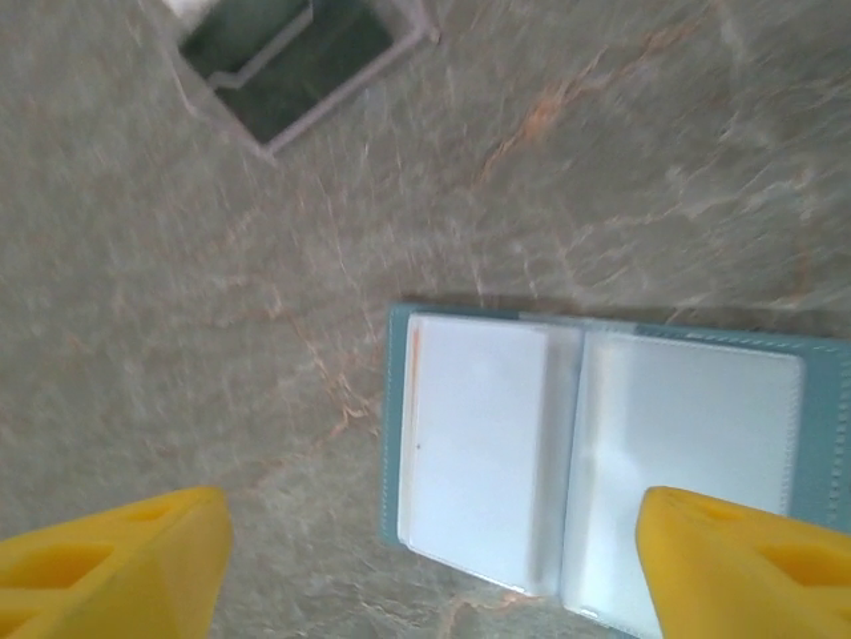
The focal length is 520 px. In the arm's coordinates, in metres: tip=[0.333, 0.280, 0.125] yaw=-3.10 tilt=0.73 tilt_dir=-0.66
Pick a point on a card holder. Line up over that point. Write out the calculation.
Card holder: at (599, 454)
Spot straight below the gripper: (594, 417)
Gap right in the image ≈ 0.001 m
Gap up in the image ≈ -0.012 m
Image right, in the arm's axes = (cos(yaw), sin(yaw)) = (cos(-3.10), sin(-3.10)) = (-0.999, -0.042)
Image up, in the arm's axes = (-sin(yaw), cos(yaw)) = (0.042, -0.999)
Move = gap right · image right + gap up · image up = 0.001 · (-0.999, -0.042) + (-0.012) · (0.042, -0.999) = (-0.002, 0.012) m
Target = tip + move = (0.333, 0.280) + (-0.002, 0.012) = (0.331, 0.292) m
Length of the move = √((-0.002)² + 0.012²) = 0.012 m
Already lined up (within 0.02 m)? 0.012 < 0.02, so yes
